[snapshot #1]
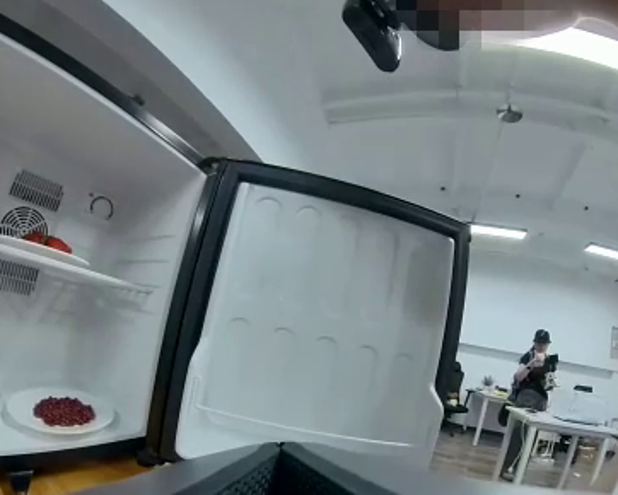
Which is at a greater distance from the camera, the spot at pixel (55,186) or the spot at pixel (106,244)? the spot at pixel (106,244)
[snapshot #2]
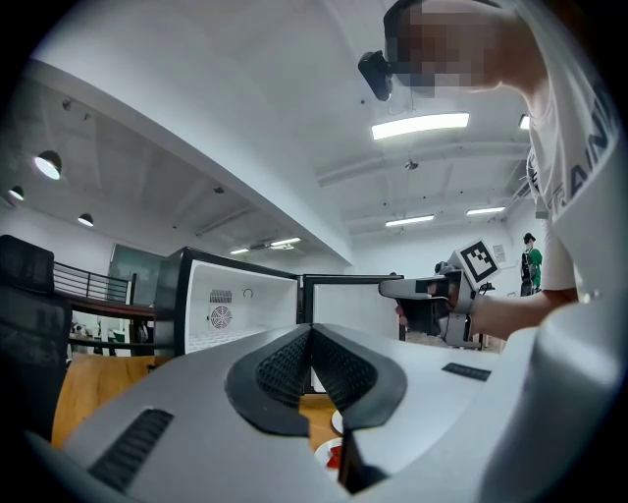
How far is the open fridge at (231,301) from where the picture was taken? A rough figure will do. 52 cm
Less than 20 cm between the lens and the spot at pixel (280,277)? no
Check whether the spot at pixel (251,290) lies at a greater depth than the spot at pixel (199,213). no
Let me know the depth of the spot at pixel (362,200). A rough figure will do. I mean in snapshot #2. 355 cm
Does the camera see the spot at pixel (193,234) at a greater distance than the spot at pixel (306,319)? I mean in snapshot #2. yes
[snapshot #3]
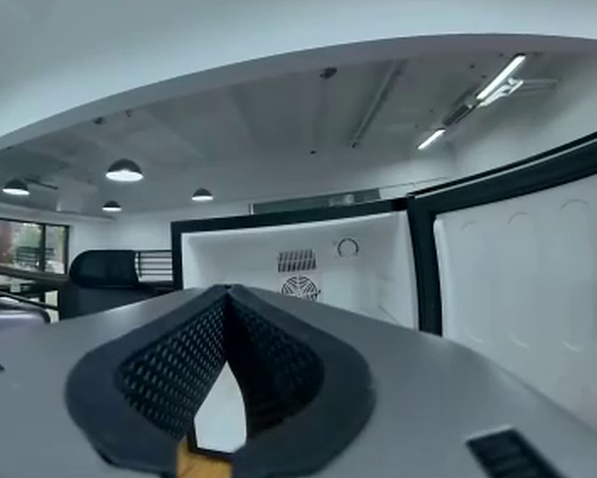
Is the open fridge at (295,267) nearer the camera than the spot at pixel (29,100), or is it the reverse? the open fridge at (295,267)
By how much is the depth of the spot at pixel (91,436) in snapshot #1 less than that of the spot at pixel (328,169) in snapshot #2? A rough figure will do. 256 cm
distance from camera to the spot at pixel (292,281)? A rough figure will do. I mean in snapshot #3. 62 cm
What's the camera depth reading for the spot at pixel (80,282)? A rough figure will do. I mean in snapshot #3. 93 cm
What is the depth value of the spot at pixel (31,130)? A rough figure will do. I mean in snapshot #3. 122 cm
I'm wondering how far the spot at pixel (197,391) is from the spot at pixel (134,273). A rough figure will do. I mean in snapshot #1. 24 cm
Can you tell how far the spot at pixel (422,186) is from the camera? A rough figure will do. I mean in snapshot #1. 373 cm
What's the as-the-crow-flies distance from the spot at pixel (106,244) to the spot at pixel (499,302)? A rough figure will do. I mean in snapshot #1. 523 cm
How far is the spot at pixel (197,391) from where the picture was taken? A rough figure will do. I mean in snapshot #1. 25 cm
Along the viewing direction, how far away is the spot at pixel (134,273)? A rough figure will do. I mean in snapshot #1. 37 cm
